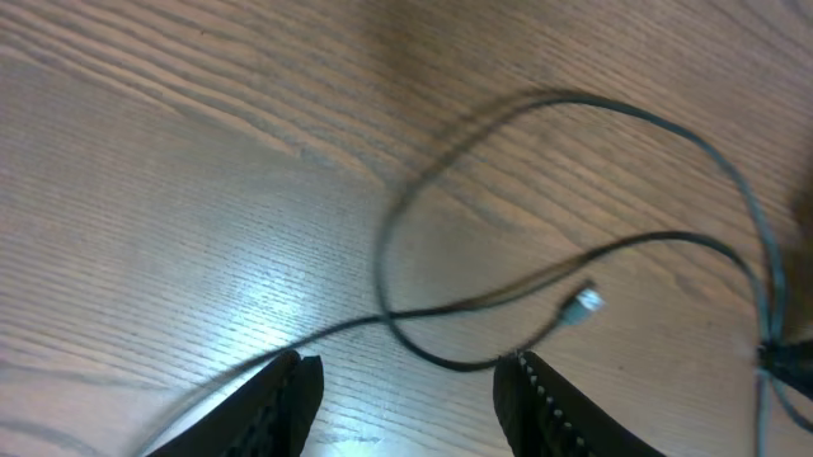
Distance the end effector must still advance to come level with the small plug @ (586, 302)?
In the gripper's forward direction, the gap from the tips to the small plug @ (586, 302) measures 19.0 cm.
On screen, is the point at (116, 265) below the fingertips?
No.
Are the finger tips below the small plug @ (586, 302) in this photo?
Yes.
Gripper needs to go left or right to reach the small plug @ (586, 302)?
Relative to my fingers, the small plug @ (586, 302) is on my right.
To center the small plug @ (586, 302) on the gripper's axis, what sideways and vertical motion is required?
To center the small plug @ (586, 302) on the tool axis, the gripper moves 13.7 cm right and 11.9 cm down.
